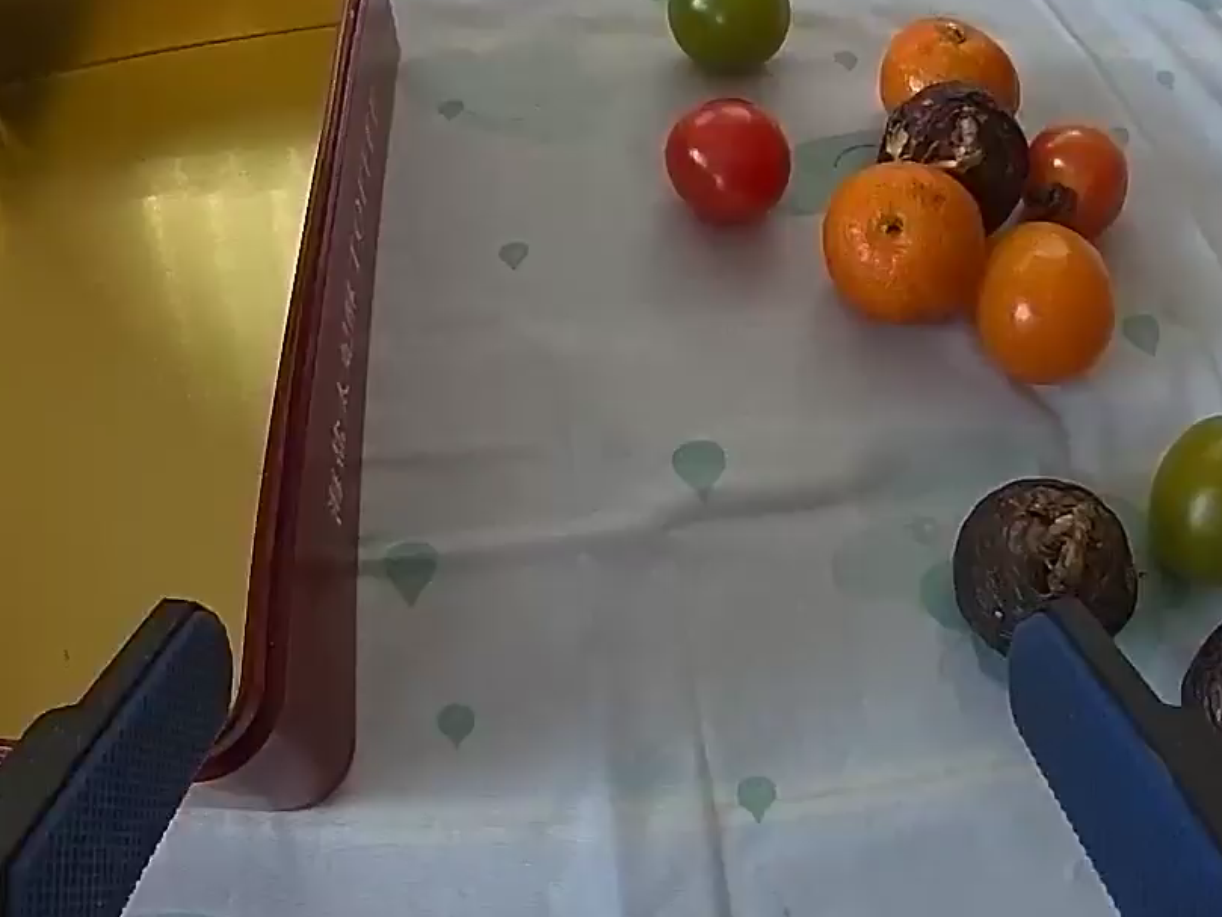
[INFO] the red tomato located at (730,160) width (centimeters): 3.1
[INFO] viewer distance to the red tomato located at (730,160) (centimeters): 22.0
